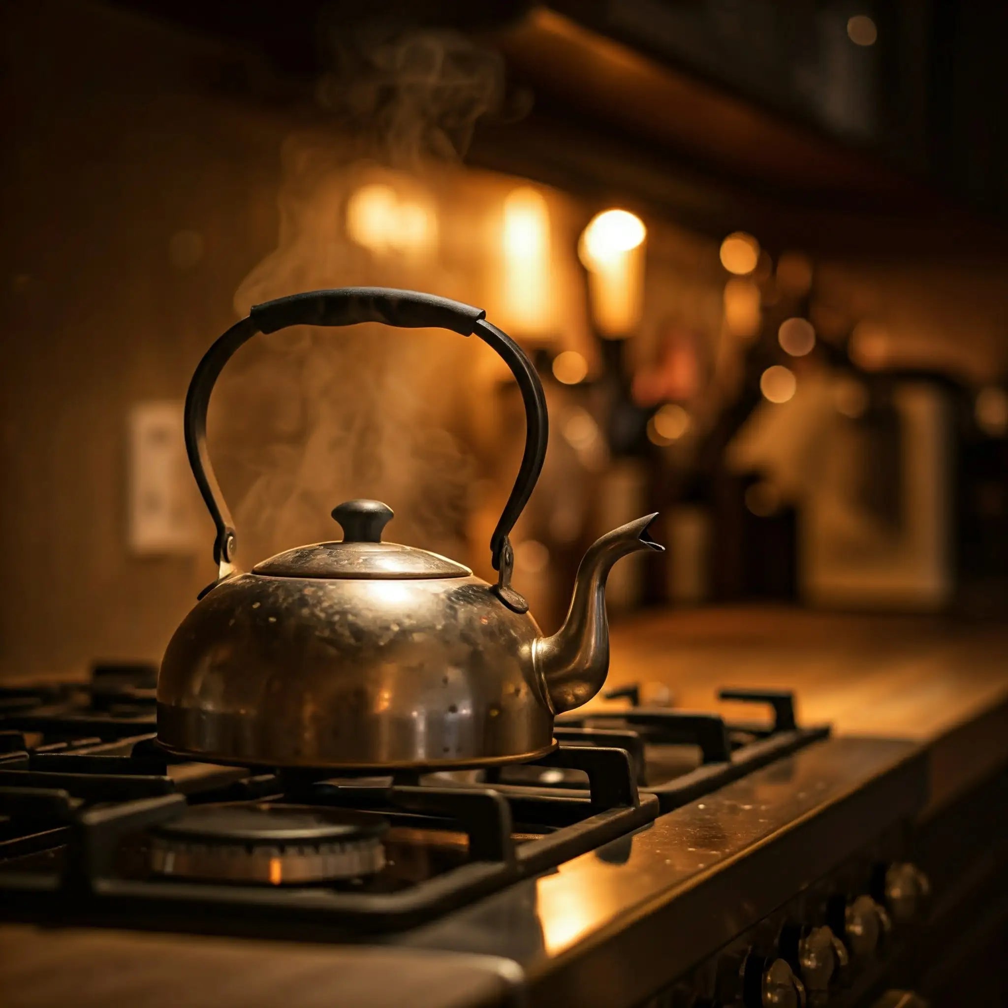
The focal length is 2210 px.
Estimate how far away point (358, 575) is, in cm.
107.0
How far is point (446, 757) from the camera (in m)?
1.032
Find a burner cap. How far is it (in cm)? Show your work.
Pixel: (268, 844)
Edge pixels: (151, 844), (381, 844)
Size in pixels = 381 - 151 = 230 px
Physical size ≈ 9.8 cm
Depth = focal length × physical size / size in pixels = 2210 × 9.8 / 230 = 94.2 cm
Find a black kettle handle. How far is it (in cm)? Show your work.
Pixel: (354, 315)
Edge pixels: (194, 378), (544, 405)
Size in pixels = √((544 - 194)² + (405 - 378)²) = 351 px
Physical size ≈ 17.9 cm
Depth = focal length × physical size / size in pixels = 2210 × 17.9 / 351 = 112.7 cm
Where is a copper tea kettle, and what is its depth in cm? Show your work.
Pixel: (375, 610)
Edge pixels: (334, 767), (456, 303)
Size in pixels = √((456 - 334)² + (767 - 303)²) = 480 px
Physical size ≈ 23.0 cm
Depth = focal length × physical size / size in pixels = 2210 × 23.0 / 480 = 105.9 cm
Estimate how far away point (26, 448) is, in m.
1.596
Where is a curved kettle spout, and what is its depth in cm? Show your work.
Pixel: (588, 621)
Edge pixels: (553, 711), (628, 522)
Size in pixels = √((628 - 553)² + (711 - 522)²) = 203 px
Physical size ≈ 10.2 cm
Depth = focal length × physical size / size in pixels = 2210 × 10.2 / 203 = 111.0 cm
